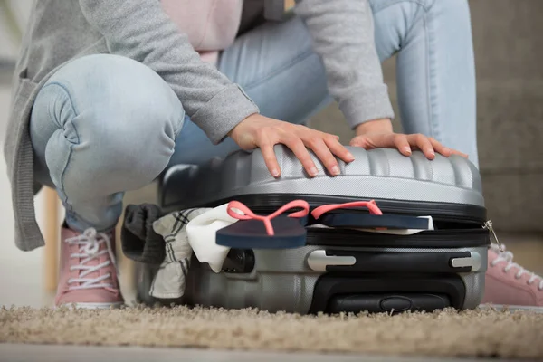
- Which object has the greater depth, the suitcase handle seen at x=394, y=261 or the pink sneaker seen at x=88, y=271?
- the pink sneaker
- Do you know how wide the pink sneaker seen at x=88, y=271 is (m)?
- approximately 0.11 m
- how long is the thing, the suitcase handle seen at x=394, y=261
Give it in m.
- approximately 0.27 m
